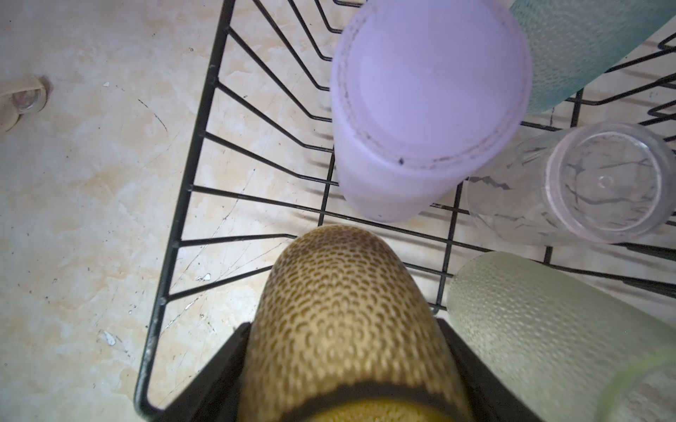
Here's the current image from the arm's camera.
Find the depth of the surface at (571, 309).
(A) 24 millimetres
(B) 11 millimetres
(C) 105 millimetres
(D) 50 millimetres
C

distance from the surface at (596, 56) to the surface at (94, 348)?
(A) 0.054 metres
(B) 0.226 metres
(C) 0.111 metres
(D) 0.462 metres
D

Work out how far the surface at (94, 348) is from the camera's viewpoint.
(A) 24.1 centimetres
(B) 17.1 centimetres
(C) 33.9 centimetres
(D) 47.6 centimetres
A

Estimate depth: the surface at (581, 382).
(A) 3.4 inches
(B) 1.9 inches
A

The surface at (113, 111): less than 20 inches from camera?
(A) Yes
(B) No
A

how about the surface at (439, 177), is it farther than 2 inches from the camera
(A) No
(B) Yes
B

